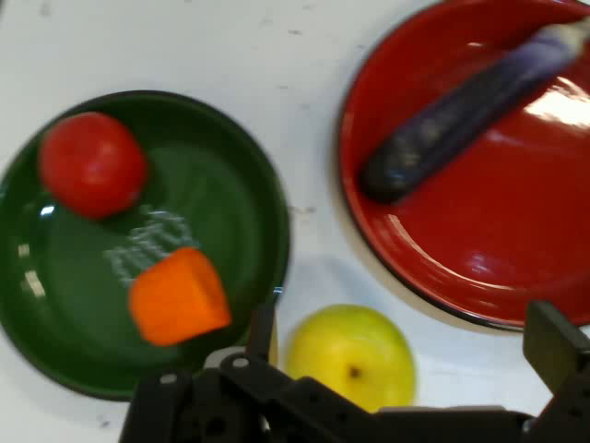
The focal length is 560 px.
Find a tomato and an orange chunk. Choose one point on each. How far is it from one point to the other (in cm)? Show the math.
Tomato: at (91, 165), depth ≈ 37.3 cm
Orange chunk: at (179, 296), depth ≈ 35.3 cm
Gap in the image plane ≈ 10.5 cm
Depth gap = 37.3 − 35.3 = 2.0 cm
Total distance = √(gap in the image plane² + depth gap²) = √(10.5² + 2.0²) = 10.7 cm
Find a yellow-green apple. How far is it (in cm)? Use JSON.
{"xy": [355, 356], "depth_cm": 33.8}
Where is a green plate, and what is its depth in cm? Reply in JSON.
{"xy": [56, 332], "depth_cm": 40.1}
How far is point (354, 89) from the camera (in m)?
0.402
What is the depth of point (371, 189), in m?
0.392
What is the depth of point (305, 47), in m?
0.455
